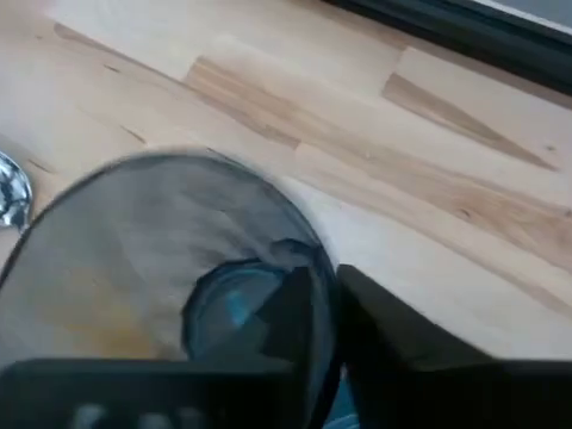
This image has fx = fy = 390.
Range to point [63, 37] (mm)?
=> About 272 mm
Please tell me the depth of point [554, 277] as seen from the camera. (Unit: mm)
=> About 187 mm
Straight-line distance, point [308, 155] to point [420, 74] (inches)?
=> About 3 in
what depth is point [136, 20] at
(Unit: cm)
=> About 27 cm
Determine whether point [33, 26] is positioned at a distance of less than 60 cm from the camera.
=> Yes
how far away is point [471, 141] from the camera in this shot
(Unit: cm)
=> About 21 cm
